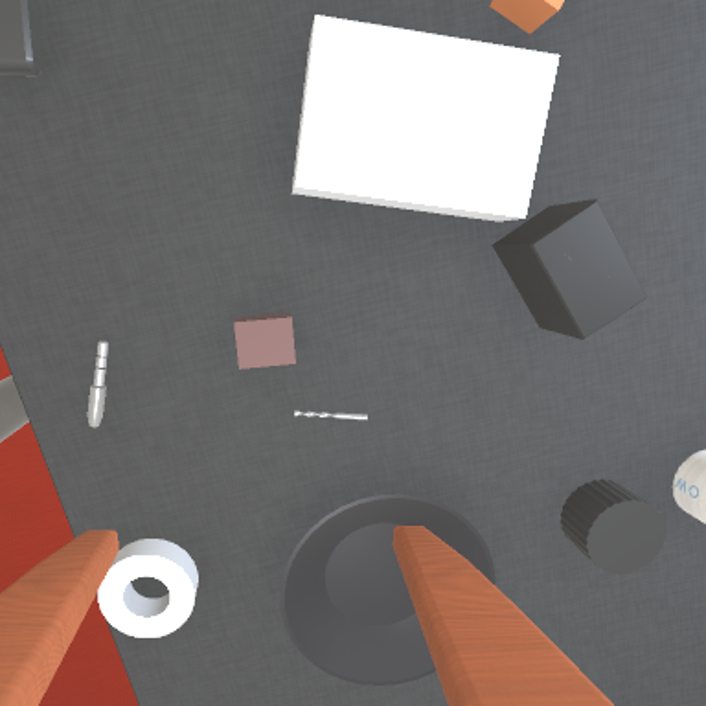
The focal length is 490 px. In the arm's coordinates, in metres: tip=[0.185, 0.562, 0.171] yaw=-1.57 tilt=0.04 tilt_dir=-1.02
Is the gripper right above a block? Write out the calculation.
Block: pixel (265, 341)
Spot straight below the gripper: (262, 359)
Error right in the picture ≈ 0.002 m
Error up in the picture ≈ 0.012 m
Picture right, in the arm's axes = (cos(yaw), sin(yaw)) = (cos(-1.57), sin(-1.57)) = (0.001, -1.000)
Picture up, in the arm's axes = (-sin(yaw), cos(yaw)) = (1.000, 0.001)
Move = error right × picture right + error up × picture up = 0.002 × (0.001, -1.000) + 0.012 × (1.000, 0.001) = (0.012, -0.002) m
New position = tip + move = (0.185, 0.562) + (0.012, -0.002) = (0.197, 0.560) m
Distance to move = √(0.012² + (-0.002)²) = 0.012 m
Lined up (within 0.02 m)? 0.012 < 0.02, so yes
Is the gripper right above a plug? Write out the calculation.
Plug: pixel (98, 387)
Spot straight below the gripper: (262, 359)
Error right in the picture ≈ -0.106 m
Error up in the picture ≈ -0.020 m
Picture right, in the arm's axes = (cos(yaw), sin(yaw)) = (cos(-1.57), sin(-1.57)) = (0.001, -1.000)
Picture up, in the arm's axes = (-sin(yaw), cos(yaw)) = (1.000, 0.001)
Move = error right × picture right + error up × picture up = -0.106 × (0.001, -1.000) + (-0.020) × (1.000, 0.001) = (-0.020, 0.106) m
New position = tip + move = (0.185, 0.562) + (-0.020, 0.106) = (0.165, 0.668) m
Distance to move = √((-0.020)² + 0.106²) = 0.108 m
Lined up (within 0.02 m)? 0.108 ≥ 0.02, so no
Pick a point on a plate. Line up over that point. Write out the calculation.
Plate: pixel (366, 589)
Spot straight below the gripper: (262, 359)
Error right in the picture ≈ 0.073 m
Error up in the picture ≈ -0.179 m
Picture right, in the arm's axes = (cos(yaw), sin(yaw)) = (cos(-1.57), sin(-1.57)) = (0.001, -1.000)
Picture up, in the arm's axes = (-sin(yaw), cos(yaw)) = (1.000, 0.001)
Move = error right × picture right + error up × picture up = 0.073 × (0.001, -1.000) + (-0.179) × (1.000, 0.001) = (-0.179, -0.073) m
New position = tip + move = (0.185, 0.562) + (-0.179, -0.073) = (0.006, 0.489) m
Distance to move = √((-0.179)² + (-0.073)²) = 0.193 m
Lined up before the move (within 0.02 m)? 0.193 ≥ 0.02, so no
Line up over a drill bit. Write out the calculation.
Drill bit: pixel (335, 414)
Spot straight below the gripper: (262, 359)
Error right in the picture ≈ 0.049 m
Error up in the picture ≈ -0.043 m
Picture right, in the arm's axes = (cos(yaw), sin(yaw)) = (cos(-1.57), sin(-1.57)) = (0.001, -1.000)
Picture up, in the arm's axes = (-sin(yaw), cos(yaw)) = (1.000, 0.001)
Move = error right × picture right + error up × picture up = 0.049 × (0.001, -1.000) + (-0.043) × (1.000, 0.001) = (-0.043, -0.049) m
New position = tip + move = (0.185, 0.562) + (-0.043, -0.049) = (0.142, 0.513) m
Distance to move = √((-0.043)² + (-0.049)²) = 0.065 m
Lined up before the move (within 0.02 m)? 0.065 ≥ 0.02, so no
